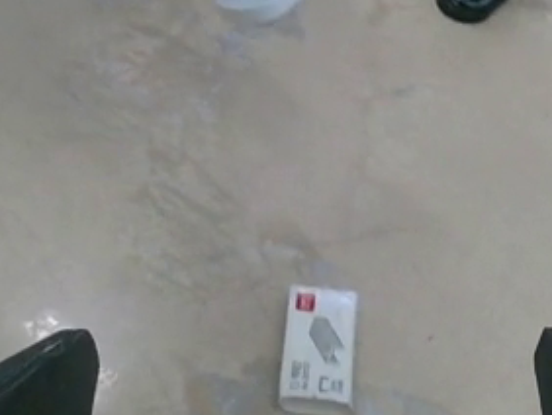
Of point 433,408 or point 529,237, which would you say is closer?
point 433,408

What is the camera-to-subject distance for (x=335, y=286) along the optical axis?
0.367 m

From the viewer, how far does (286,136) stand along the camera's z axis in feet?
1.366

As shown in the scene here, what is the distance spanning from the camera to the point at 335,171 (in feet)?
1.330

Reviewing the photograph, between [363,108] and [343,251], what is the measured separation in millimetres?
94

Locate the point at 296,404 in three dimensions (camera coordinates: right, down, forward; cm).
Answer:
(0.9, 8.4, 32.3)

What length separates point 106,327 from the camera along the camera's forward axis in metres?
0.348

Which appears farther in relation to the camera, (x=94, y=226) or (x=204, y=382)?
(x=94, y=226)

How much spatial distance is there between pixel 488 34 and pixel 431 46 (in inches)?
1.59

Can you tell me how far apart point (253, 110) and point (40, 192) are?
120 mm

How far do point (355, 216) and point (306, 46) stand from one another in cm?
12.0

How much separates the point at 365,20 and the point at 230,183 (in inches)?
5.81

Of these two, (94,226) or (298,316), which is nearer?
(298,316)

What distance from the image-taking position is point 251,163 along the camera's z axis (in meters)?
0.405

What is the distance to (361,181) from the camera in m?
0.403

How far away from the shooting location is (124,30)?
1.482 ft

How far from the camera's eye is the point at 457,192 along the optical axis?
1.322ft

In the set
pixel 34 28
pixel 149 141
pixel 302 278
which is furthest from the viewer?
pixel 34 28

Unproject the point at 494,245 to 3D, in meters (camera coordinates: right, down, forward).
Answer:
(0.111, 0.019, 0.386)

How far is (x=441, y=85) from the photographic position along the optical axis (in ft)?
1.462

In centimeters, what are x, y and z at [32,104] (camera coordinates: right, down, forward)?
(-12.8, -5.4, 41.6)

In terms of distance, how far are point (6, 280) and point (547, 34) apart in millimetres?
347

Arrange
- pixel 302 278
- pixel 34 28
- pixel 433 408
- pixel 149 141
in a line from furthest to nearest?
pixel 34 28
pixel 149 141
pixel 302 278
pixel 433 408
